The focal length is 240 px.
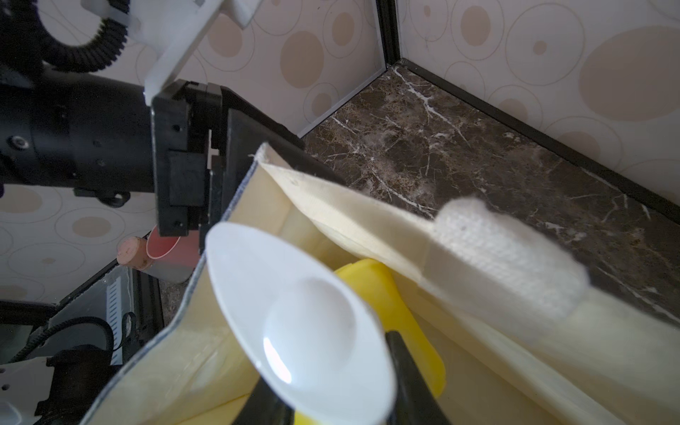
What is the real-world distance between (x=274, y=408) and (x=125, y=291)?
643mm

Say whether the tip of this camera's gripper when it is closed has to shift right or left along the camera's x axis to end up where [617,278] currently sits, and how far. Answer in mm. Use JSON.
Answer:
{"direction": "right", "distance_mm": 330}

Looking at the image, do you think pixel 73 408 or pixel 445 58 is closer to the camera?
pixel 73 408

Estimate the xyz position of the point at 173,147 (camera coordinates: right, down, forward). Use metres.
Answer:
(-0.075, -0.027, 0.107)

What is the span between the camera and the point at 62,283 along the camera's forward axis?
1.772ft

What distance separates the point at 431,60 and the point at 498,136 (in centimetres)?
23.4

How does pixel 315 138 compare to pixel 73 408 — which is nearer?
pixel 73 408

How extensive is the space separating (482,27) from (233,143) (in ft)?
1.573

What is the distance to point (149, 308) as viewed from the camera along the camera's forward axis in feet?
1.557

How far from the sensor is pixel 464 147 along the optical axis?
16.45 inches

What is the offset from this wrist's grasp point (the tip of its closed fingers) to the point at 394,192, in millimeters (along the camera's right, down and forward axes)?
(98, -81, 325)

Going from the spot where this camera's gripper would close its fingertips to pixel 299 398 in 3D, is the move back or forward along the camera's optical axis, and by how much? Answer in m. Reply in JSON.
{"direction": "back", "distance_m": 0.035}

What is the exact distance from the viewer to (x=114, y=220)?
0.517 meters

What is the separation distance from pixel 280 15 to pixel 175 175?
0.470 m

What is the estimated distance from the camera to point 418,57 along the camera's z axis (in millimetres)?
552

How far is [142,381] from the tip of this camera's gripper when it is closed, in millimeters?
83

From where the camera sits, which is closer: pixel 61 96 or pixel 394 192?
pixel 61 96

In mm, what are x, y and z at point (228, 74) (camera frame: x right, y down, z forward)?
(-214, -248, 462)

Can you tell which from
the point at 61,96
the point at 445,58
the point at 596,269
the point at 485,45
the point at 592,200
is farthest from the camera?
the point at 445,58

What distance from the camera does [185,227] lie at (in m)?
0.123

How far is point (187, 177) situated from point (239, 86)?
0.450 meters

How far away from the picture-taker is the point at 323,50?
0.528 m

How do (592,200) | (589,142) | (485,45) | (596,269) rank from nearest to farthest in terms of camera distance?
(596,269) < (592,200) < (589,142) < (485,45)

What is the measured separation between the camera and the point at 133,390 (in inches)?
3.77

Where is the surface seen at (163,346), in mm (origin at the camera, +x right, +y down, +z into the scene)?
(-73, 53, 99)

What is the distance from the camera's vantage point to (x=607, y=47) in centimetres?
28.4

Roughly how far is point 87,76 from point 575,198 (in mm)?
503
